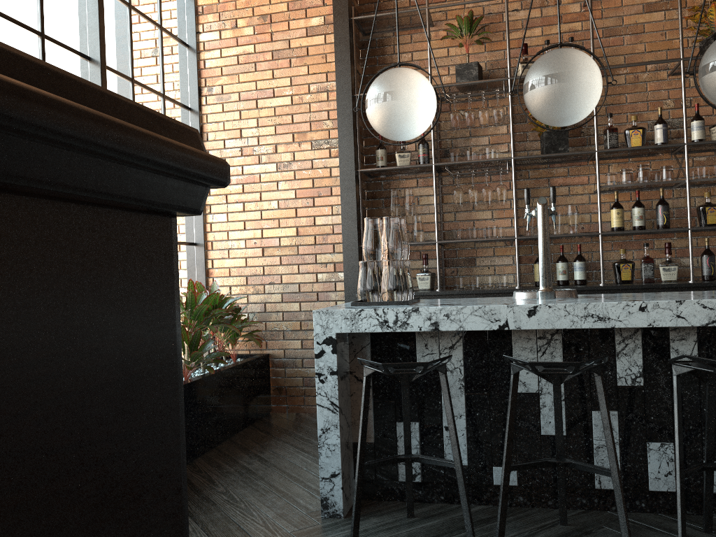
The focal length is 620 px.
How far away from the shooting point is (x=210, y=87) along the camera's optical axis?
4.92 meters

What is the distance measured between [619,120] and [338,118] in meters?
2.08

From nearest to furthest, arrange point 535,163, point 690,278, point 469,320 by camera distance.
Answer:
point 469,320
point 690,278
point 535,163

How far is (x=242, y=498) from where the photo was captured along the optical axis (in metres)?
2.95

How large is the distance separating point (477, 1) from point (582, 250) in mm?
1983

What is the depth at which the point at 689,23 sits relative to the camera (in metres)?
4.49

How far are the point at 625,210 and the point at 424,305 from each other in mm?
2563

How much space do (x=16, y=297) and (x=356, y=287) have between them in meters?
4.37

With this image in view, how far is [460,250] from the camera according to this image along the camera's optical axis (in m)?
4.86

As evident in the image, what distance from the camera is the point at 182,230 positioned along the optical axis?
4.73 metres

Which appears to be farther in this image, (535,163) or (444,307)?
(535,163)

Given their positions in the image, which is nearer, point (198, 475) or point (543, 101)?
point (543, 101)

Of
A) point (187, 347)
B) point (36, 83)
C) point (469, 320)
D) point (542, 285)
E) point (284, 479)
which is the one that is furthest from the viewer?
point (187, 347)

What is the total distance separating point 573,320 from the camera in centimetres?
245

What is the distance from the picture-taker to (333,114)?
469 centimetres

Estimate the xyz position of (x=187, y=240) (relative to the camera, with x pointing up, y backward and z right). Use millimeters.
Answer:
(219, -4800, -1323)

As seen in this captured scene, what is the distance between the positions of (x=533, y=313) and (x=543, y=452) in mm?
646

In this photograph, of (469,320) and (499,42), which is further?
(499,42)

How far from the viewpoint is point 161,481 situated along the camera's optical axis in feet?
1.24

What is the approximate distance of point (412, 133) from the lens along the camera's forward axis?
2894 mm

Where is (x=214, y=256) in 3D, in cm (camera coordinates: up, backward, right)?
(9, -491, -114)

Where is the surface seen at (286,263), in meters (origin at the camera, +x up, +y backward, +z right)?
(0.04, -4.77, -0.55)

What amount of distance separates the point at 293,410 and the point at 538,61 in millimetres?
3129
